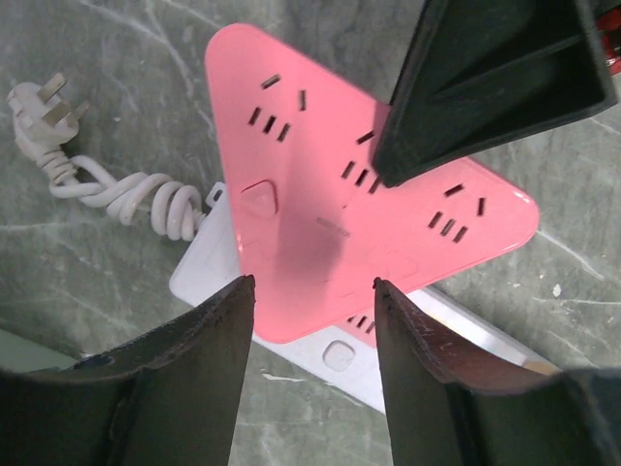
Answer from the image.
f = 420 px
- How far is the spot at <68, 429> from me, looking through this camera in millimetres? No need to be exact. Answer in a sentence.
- That's 50mm.
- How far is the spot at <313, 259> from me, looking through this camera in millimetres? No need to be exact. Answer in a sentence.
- That's 183mm.
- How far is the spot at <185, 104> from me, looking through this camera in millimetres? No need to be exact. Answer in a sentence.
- That's 243mm.
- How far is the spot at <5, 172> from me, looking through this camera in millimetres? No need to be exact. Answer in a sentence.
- That's 247mm.
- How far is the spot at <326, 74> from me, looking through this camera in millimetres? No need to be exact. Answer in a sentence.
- That's 157mm.
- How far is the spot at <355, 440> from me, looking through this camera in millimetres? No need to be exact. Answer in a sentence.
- That's 283mm.
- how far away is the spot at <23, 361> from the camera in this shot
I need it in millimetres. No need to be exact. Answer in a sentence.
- Its depth is about 236mm.
